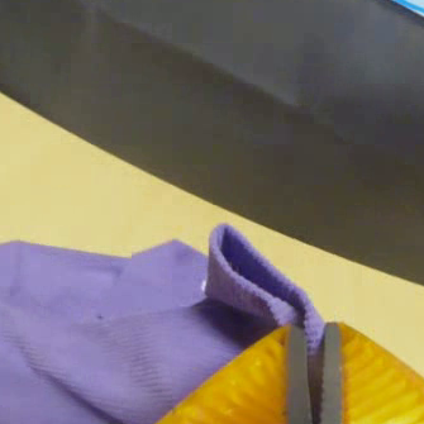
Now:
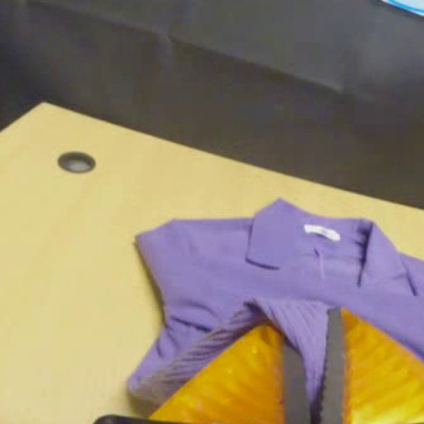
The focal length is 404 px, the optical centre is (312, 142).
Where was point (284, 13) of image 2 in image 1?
out of view
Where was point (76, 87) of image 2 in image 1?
out of view
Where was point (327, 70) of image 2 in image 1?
[282, 76]
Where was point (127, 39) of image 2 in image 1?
[56, 10]
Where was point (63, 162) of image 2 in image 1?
out of view
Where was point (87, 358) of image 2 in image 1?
out of view
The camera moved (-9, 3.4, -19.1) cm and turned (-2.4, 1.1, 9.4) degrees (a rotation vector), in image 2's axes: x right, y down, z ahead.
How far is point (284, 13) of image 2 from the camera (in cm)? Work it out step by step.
Match in image 1: out of view, so can't triangulate
Estimated depth ≈ 65.0 cm
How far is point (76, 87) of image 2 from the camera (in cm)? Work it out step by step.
Match in image 1: out of view, so can't triangulate
Estimated depth ≈ 70.5 cm
